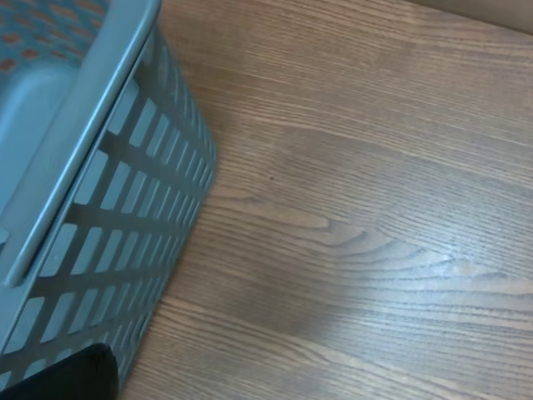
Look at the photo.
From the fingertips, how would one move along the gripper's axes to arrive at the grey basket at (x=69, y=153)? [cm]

9.4 left, 3.0 up, 7.6 forward

